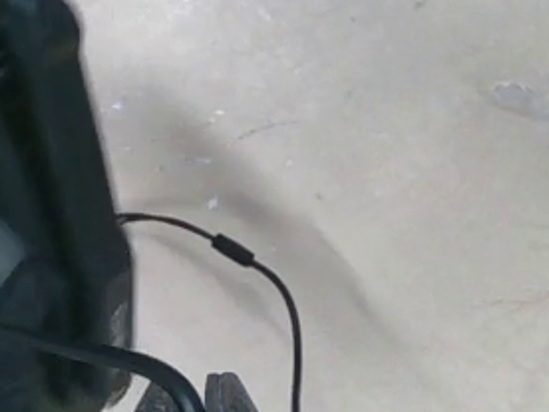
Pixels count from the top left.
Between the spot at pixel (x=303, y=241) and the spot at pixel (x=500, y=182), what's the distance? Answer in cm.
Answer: 9.6
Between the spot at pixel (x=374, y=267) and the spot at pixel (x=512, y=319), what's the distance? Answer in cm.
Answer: 6.8
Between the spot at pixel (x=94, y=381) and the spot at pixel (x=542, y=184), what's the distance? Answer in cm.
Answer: 25.4
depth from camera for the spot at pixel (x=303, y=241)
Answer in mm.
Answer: 430
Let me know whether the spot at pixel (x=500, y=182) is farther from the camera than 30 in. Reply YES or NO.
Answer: NO
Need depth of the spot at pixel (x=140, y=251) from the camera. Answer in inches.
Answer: 17.4
